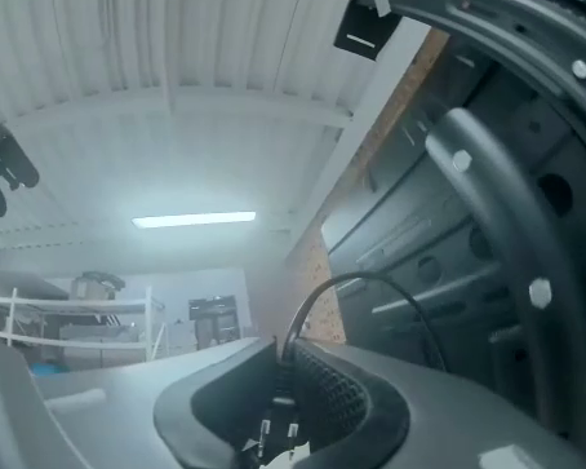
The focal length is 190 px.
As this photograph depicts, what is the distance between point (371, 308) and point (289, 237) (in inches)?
103.68

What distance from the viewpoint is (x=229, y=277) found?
10.981ft

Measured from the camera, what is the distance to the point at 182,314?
111.42 inches

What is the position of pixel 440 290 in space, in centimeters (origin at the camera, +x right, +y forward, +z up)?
(15.8, 17.6, -5.7)

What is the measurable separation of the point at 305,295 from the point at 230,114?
2.159 m

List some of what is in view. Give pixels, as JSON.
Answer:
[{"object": "cable", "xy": [360, 274]}]

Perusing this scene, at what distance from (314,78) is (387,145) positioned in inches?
53.86

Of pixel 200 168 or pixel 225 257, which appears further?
pixel 225 257

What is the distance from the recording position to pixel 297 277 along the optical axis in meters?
2.703

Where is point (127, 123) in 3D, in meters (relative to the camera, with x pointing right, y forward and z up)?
(-1.309, 1.146, 0.908)

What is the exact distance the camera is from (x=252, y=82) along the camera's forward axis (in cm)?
122.5

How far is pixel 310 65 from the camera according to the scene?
118.6 centimetres

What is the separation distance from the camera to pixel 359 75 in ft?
4.243

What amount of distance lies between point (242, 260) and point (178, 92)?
2793mm

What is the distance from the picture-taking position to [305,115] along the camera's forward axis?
1.389 m

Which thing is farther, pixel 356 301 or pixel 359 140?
pixel 359 140

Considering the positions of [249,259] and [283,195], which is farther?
[249,259]

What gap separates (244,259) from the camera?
3.436 m
